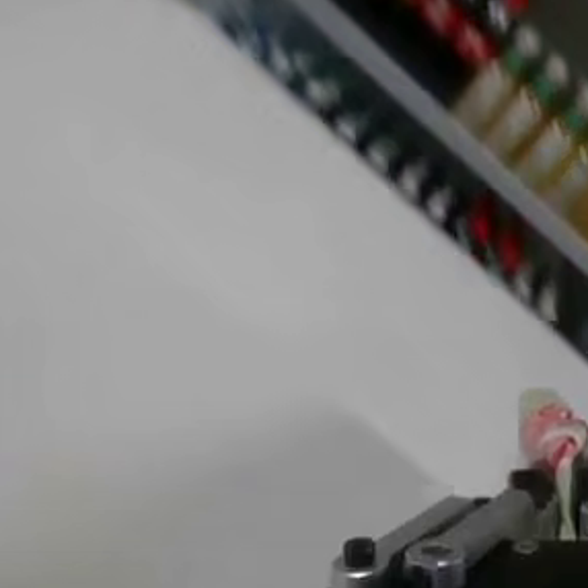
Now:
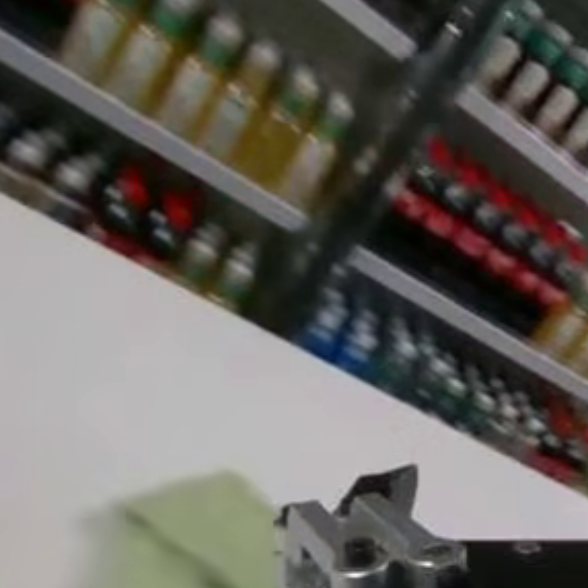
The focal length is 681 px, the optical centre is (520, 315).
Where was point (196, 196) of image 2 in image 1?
[519, 233]
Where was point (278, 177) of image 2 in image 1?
out of view
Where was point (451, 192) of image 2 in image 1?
out of view
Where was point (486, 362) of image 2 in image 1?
out of view
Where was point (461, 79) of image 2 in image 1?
out of view
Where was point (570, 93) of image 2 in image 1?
out of view
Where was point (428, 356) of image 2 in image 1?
out of view
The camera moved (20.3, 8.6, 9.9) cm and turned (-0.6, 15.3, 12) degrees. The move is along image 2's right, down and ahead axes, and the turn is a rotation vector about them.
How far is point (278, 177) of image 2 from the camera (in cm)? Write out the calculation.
Match in image 1: out of view, so can't triangulate
Estimated depth ≈ 119.4 cm
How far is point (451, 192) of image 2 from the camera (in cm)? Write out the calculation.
Match in image 1: out of view, so can't triangulate
Estimated depth ≈ 130.8 cm
